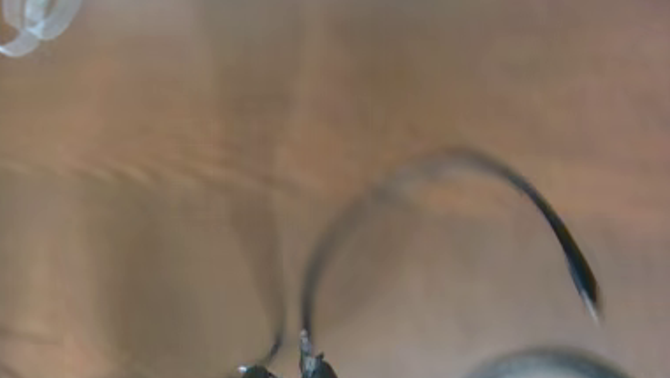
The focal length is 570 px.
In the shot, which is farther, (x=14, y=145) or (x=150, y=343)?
(x=14, y=145)

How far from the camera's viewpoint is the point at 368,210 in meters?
0.420

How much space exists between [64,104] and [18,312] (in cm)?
25.4

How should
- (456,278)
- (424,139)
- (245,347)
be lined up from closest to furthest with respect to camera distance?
(456,278)
(424,139)
(245,347)

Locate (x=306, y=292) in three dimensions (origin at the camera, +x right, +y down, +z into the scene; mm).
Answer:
(-22, 78, 430)

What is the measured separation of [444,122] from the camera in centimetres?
40.8

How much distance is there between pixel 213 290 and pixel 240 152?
0.124 metres

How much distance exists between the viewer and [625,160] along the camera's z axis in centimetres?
34.3

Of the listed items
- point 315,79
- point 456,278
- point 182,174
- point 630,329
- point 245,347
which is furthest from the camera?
point 182,174

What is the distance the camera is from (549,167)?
14.32 inches

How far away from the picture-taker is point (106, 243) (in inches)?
22.33

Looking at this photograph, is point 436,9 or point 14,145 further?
point 14,145

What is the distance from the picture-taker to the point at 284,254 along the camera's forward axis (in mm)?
449

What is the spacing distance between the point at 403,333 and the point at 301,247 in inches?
4.17

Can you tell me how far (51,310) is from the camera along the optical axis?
0.589m

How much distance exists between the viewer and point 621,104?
35.2 cm

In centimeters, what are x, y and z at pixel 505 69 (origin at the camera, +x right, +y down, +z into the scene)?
(11.2, -7.9, 39.5)

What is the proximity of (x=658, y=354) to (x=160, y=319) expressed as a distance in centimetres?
37.9

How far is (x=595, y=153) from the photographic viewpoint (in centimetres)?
35.2

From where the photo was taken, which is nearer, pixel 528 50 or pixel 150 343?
pixel 528 50

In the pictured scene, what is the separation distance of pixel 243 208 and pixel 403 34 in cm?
19.0

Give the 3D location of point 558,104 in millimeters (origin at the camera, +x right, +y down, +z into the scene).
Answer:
(138, -52, 371)

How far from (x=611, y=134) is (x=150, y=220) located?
395 millimetres
